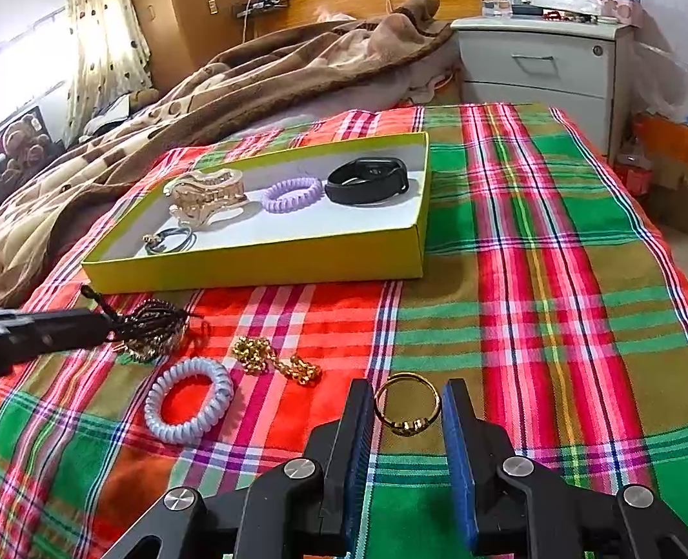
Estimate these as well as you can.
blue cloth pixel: Blue cloth not found
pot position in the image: Not in this picture
plaid cloth in frame: 1
